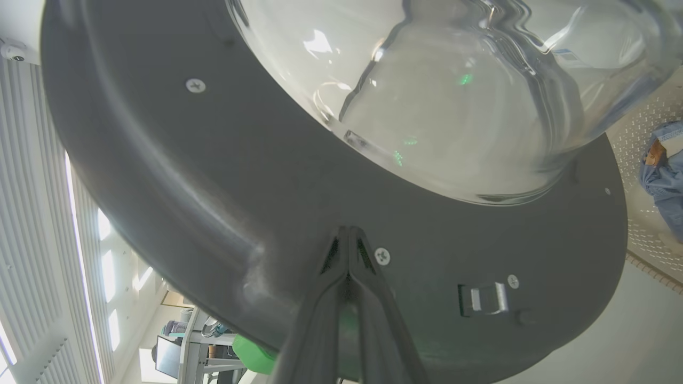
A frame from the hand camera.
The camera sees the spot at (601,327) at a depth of 43 centimetres.
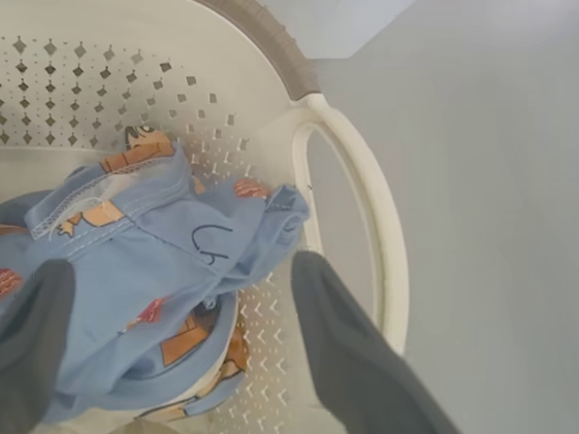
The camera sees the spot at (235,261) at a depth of 19 centimetres.
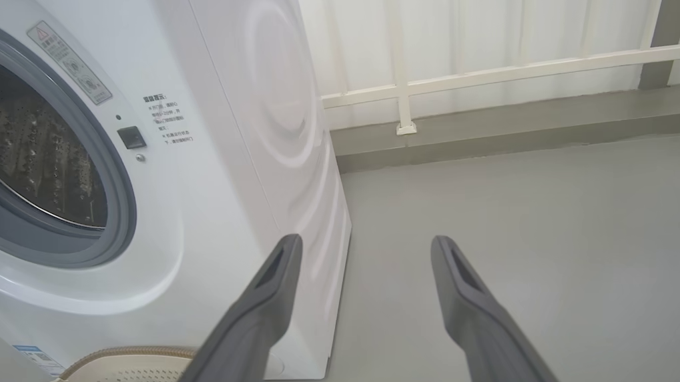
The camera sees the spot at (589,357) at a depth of 47 centimetres.
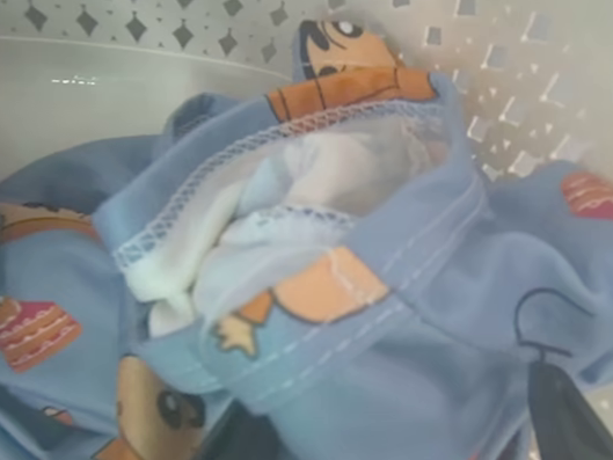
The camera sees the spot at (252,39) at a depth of 16 centimetres.
